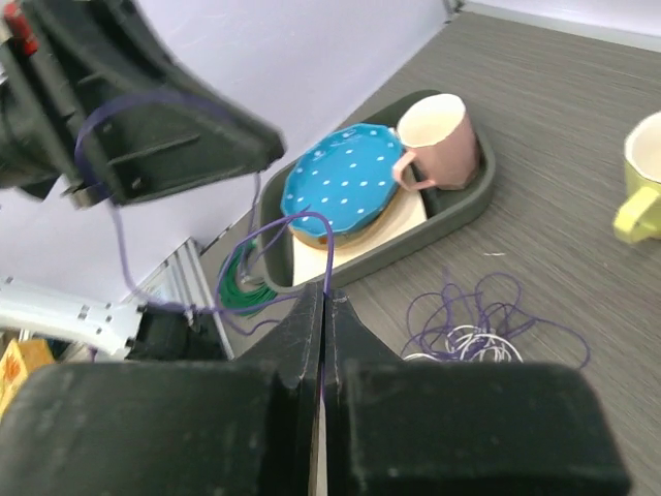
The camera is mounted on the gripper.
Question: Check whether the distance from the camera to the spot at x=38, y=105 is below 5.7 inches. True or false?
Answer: False.

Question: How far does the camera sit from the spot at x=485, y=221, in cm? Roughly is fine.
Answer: 51 centimetres.

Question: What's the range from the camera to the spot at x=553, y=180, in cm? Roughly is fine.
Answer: 49 centimetres.

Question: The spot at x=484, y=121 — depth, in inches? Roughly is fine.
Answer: 23 inches.

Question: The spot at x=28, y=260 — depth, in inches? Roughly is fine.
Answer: 28 inches.

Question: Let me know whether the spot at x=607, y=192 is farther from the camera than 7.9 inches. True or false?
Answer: True.

